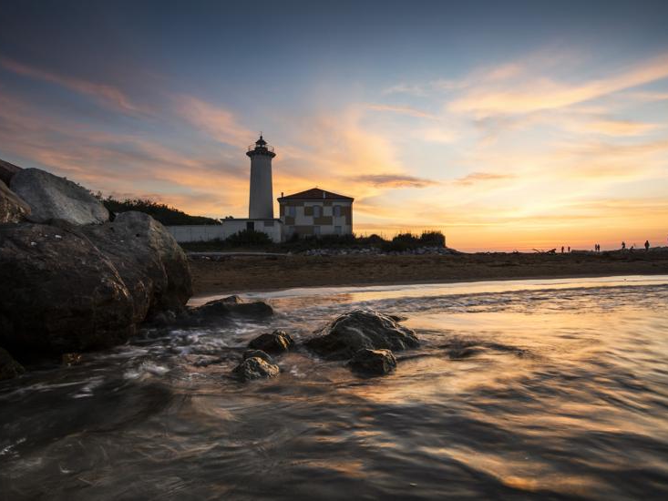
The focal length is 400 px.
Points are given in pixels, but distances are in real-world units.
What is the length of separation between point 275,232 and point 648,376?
34.4m

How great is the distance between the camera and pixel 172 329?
271 inches

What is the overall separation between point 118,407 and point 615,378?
15.4ft

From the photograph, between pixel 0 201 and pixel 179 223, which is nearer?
pixel 0 201

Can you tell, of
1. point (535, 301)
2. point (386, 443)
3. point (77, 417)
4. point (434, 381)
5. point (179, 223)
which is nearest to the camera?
point (386, 443)

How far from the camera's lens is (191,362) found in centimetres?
495

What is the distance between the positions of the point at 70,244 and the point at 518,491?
5402mm

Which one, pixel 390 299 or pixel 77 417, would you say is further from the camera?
pixel 390 299

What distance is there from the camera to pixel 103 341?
5.19 metres

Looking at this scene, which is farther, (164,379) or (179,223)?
(179,223)

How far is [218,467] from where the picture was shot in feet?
7.99

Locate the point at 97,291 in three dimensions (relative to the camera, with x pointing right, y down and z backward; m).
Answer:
(-2.85, 0.49, -4.85)

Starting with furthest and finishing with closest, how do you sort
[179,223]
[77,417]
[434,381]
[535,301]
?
[179,223]
[535,301]
[434,381]
[77,417]

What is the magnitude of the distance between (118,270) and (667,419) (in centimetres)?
652

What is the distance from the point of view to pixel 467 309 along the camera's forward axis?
8.45 metres

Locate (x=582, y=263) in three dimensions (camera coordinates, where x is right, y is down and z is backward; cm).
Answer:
(1212, 65, -1948)

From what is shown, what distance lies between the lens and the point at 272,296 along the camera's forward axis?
10.9 meters

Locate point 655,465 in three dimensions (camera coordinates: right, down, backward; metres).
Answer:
(1.91, 1.28, -2.38)

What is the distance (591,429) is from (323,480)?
2.00 metres

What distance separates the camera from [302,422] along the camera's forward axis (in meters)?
3.09

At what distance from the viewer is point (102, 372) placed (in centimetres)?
449

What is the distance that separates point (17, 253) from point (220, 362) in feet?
8.49

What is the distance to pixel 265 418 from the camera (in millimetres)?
3175
